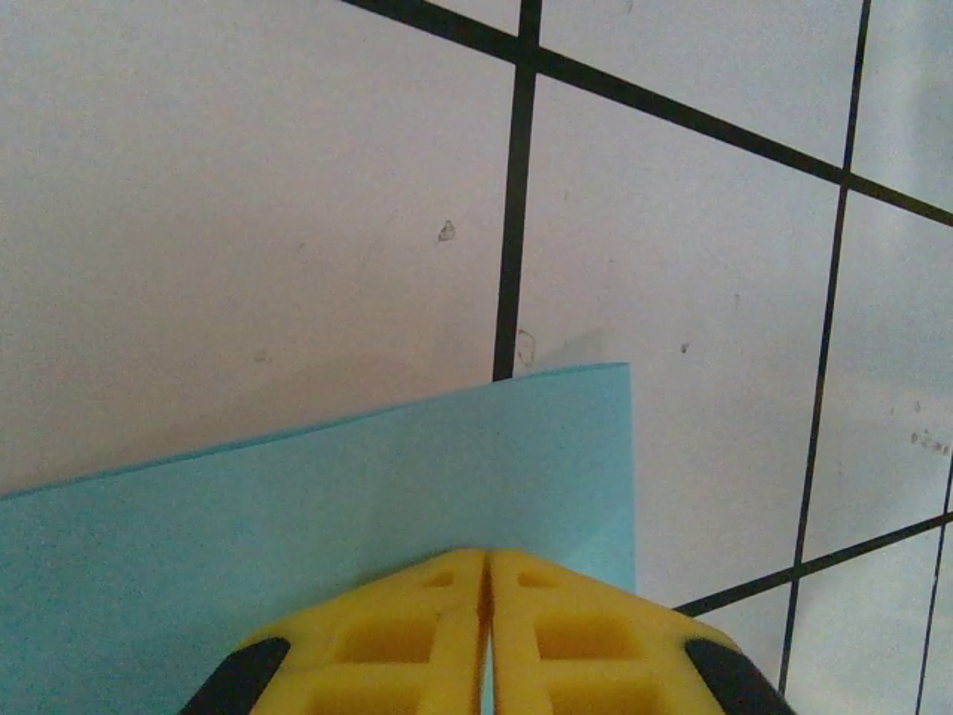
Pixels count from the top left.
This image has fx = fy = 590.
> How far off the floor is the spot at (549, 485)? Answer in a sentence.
Its height is 0.0 cm.
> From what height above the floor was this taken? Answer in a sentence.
The camera is at 7.4 cm.
